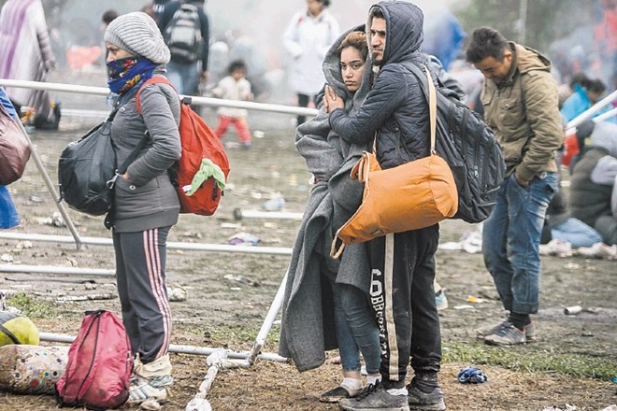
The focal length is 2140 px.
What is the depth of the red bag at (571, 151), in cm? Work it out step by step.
Edges: (574, 133), (568, 166)
Actual span ≈ 35.1 cm
Span in pixels = √((574 − 568)² + (166 − 133)²) = 34 px
Depth = focal length × actual span ÷ span in pixels = 2140 × 35.1 ÷ 34 = 2209.2 cm
